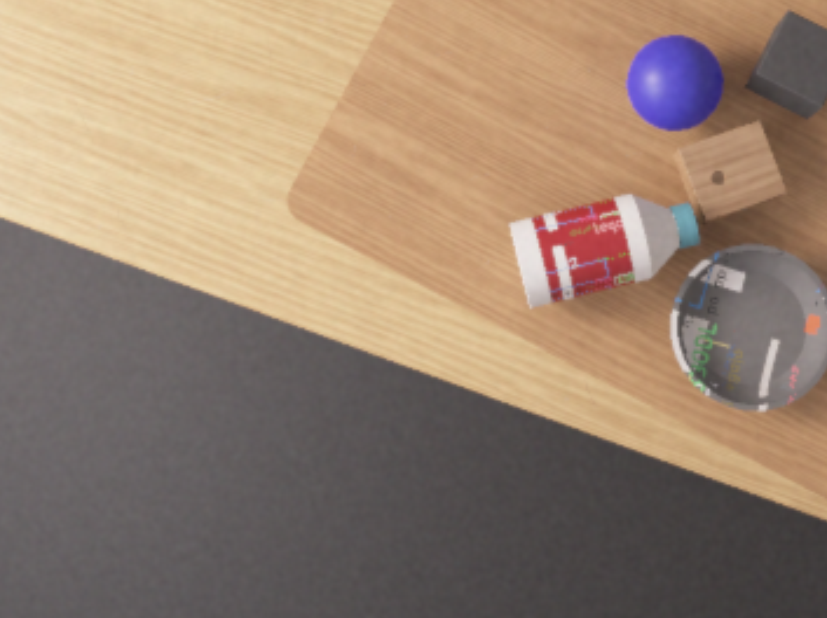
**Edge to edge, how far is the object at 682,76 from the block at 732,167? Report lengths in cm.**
1

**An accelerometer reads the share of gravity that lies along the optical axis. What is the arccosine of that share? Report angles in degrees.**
5

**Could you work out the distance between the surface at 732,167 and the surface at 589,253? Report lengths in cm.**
12

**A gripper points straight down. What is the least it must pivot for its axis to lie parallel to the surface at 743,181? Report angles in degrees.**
90

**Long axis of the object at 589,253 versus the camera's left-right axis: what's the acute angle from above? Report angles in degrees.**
13

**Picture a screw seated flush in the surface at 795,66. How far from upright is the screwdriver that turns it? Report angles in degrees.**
0

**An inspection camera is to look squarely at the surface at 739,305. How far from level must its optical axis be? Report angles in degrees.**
90

